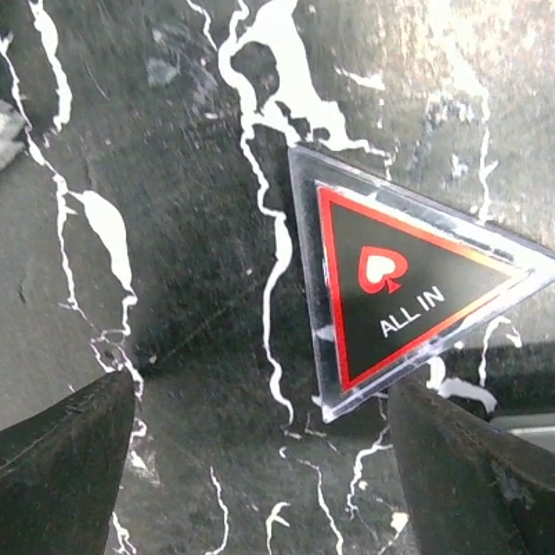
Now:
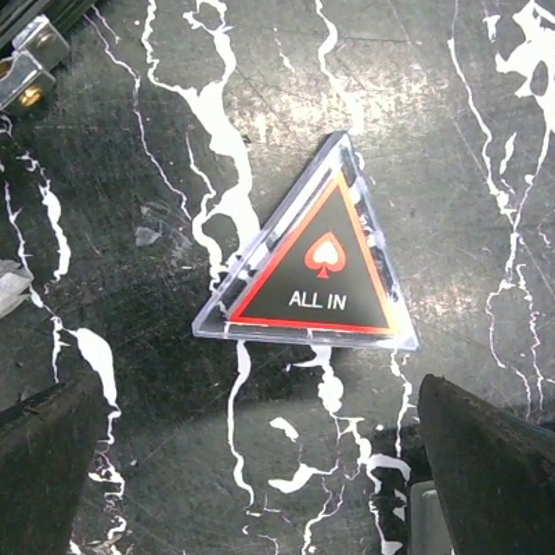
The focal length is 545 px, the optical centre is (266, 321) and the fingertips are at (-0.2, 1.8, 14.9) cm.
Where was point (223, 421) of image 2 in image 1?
[257, 319]
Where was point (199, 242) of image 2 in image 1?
[228, 82]
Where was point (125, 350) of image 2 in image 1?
[139, 222]
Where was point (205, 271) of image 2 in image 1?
[235, 122]
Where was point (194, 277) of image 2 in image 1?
[221, 129]
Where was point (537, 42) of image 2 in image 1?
out of view
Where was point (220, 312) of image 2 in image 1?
[254, 178]
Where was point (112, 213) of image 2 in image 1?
[119, 41]
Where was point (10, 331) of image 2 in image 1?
[8, 191]
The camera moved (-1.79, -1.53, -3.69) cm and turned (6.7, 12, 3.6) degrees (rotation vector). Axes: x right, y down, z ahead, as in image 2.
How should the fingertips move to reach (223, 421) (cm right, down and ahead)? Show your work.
Same point in image 1: (257, 319)
Lens distortion: small
Without the rotation = (257, 319) rotated by (-6.7, -12, -3.6) degrees = (142, 388)
Shift in x = 142 - 223 = -81 px
Pixels from centre = 142 - 266 = -124 px
Depth = (focal length * move right - pixels from centre * move ahead) / shift = (545 * (-1.79) - (-124) * (-3.69)) / (-81) = (-975.55 - 457.56) / (-81) = -1433.11 / (-81) = 17.7 cm
Right of the camera = (x - centre x) * depth / focal length = (223 - 266) * 17.7 / 545 = -1.4 cm
Down from the camera = (y - centre y) * depth / focal length = (421 - 321) * 17.7 / 545 = 3.2 cm
Offset = (right, down, depth) - fingertips = (-1.4, 3.2, 17.7) - (-0.2, 1.8, 14.9) = (-1.2, 1.4, 2.8) cm
Would closing now pinch that exact spot? no
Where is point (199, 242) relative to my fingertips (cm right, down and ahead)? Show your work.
Same point in image 1: (228, 82)
Lens distortion: small
Without the rotation = (228, 82) rotated by (-6.7, -12, -3.6) degrees = (101, 153)
Shift in x = 101 - 199 = -98 px
Pixels from centre = 101 - 266 = -165 px
Depth = (focal length * move right - pixels from centre * move ahead) / shift = (545 * (-1.79) - (-165) * (-3.69)) / (-98) = (-975.55 - 608.85) / (-98) = -1584.4 / (-98) = 16.2 cm
Right of the camera = (x - centre x) * depth / focal length = (199 - 266) * 16.2 / 545 = -2.0 cm
Down from the camera = (y - centre y) * depth / focal length = (242 - 321) * 16.2 / 545 = -2.3 cm
Offset = (right, down, depth) - fingertips = (-2.0, -2.3, 16.2) - (-0.2, 1.8, 14.9) = (-1.8, -4.1, 1.3) cm
Would closing now pinch that exact spot? no
